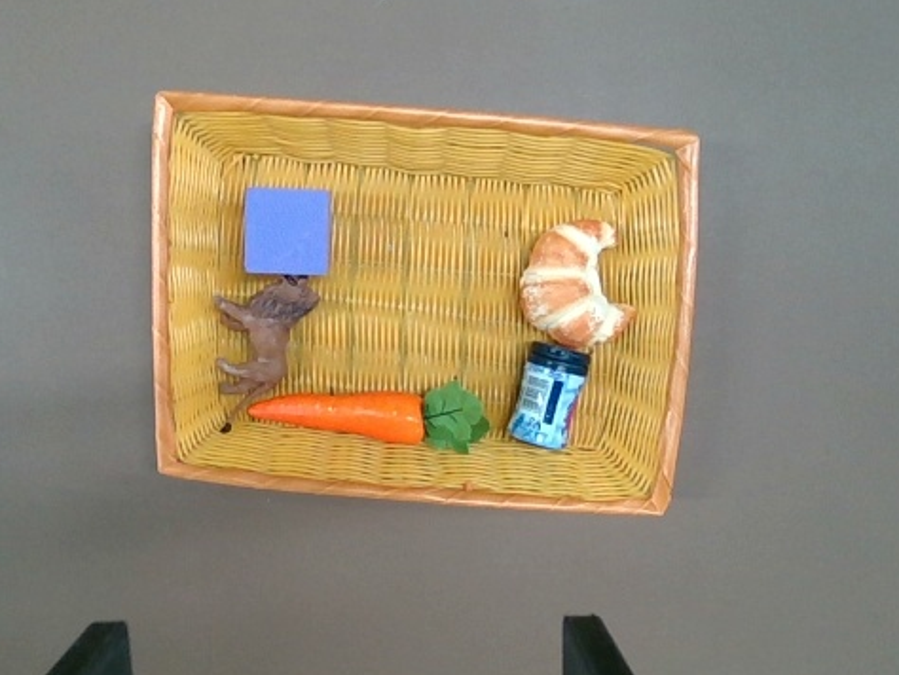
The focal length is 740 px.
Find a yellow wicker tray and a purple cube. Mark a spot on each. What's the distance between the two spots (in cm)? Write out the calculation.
Yellow wicker tray: pixel (442, 196), depth ≈ 57.8 cm
Purple cube: pixel (287, 220), depth ≈ 52.2 cm
Difference in the image plane ≈ 11.8 cm
Depth difference = 57.8 - 52.2 = 5.6 cm
Straight-line distance = √(difference in the image plane² + depth difference²) = √(11.8² + 5.6²) = 13.1 cm
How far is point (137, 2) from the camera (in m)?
0.564
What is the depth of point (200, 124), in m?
0.525
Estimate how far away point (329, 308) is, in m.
0.589
